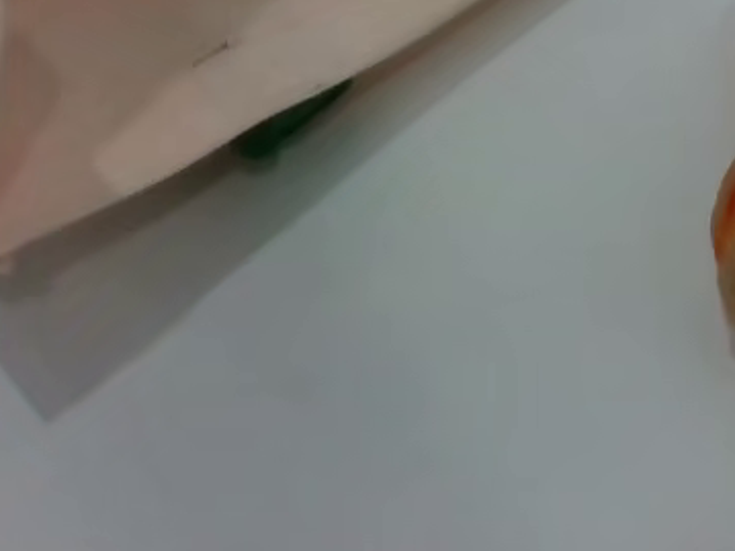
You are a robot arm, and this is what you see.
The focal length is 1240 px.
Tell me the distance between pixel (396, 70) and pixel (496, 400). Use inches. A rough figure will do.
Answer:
The Euclidean distance from pixel (396, 70) to pixel (496, 400) measures 4 inches.
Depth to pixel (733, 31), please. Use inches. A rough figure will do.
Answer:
Pixel (733, 31) appears at a camera distance of 12 inches.
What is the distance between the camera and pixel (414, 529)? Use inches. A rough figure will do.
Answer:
The camera is separated from pixel (414, 529) by 10 inches.
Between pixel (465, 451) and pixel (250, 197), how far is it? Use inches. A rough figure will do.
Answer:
distance from pixel (250, 197) to pixel (465, 451) is roughly 3 inches
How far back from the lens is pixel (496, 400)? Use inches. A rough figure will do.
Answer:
Seen from the camera, pixel (496, 400) lies at a depth of 10 inches.
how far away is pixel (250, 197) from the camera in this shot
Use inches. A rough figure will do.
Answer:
Looking through the camera, pixel (250, 197) is about 12 inches away.
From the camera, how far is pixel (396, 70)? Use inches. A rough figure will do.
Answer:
Looking through the camera, pixel (396, 70) is about 13 inches away.
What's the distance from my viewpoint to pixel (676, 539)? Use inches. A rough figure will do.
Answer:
The estimated depth of pixel (676, 539) from the camera is 9 inches.
